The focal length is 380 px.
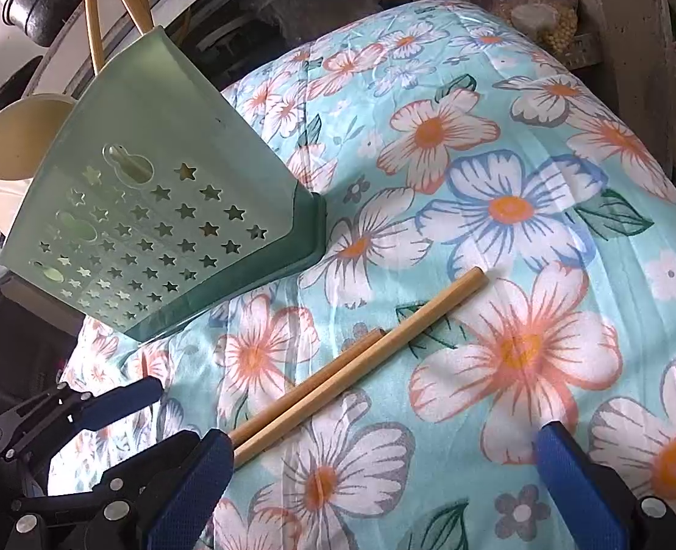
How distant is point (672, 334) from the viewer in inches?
3.13

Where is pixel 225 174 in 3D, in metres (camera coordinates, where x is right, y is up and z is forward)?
(-0.050, 0.045, 0.158)

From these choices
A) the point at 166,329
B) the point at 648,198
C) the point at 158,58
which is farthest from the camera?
the point at 166,329

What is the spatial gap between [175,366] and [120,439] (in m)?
0.08

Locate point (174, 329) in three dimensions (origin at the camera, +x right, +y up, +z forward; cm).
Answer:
(-10.8, -3.2, 22.7)

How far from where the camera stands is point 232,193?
0.16m

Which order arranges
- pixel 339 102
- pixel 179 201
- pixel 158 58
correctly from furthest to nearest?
pixel 339 102 → pixel 179 201 → pixel 158 58

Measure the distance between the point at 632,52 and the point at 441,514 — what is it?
640mm

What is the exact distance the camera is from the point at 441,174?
16.4cm

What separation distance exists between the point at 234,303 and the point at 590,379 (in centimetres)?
17.8

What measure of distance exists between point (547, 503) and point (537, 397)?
0.03 meters

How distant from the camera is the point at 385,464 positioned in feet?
0.37

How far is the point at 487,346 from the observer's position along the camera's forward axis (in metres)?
0.12

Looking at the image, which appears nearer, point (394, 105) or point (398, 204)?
point (398, 204)

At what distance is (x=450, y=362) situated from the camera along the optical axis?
0.394 ft

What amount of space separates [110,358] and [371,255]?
24.4 centimetres

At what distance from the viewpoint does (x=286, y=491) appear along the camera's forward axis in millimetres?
128

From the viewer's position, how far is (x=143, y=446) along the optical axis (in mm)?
191

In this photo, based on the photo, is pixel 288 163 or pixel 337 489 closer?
pixel 337 489

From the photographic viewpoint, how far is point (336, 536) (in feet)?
0.35

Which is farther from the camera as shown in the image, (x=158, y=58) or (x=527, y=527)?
(x=158, y=58)

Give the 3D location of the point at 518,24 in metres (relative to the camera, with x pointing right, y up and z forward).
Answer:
(0.231, 0.360, 0.391)

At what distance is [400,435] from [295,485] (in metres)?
0.05
